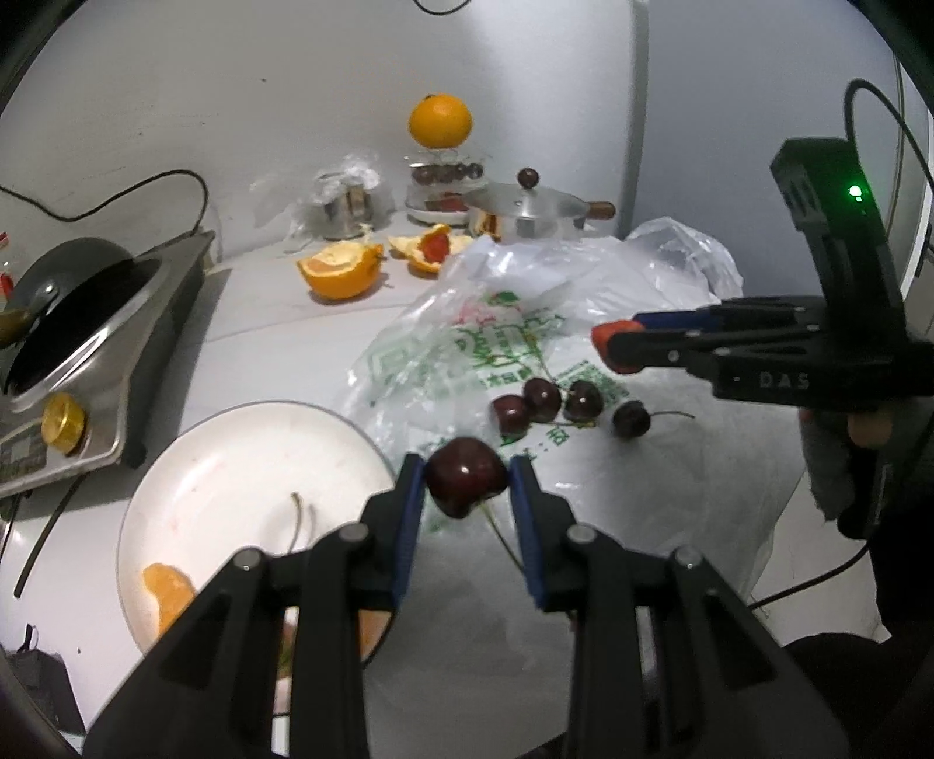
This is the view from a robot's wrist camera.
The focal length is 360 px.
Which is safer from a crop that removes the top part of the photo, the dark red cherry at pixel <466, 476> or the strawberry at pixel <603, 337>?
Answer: the dark red cherry
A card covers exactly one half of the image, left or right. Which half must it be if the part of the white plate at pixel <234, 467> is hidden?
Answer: left
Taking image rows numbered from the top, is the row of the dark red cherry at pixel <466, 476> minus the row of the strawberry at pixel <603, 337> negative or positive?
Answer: positive
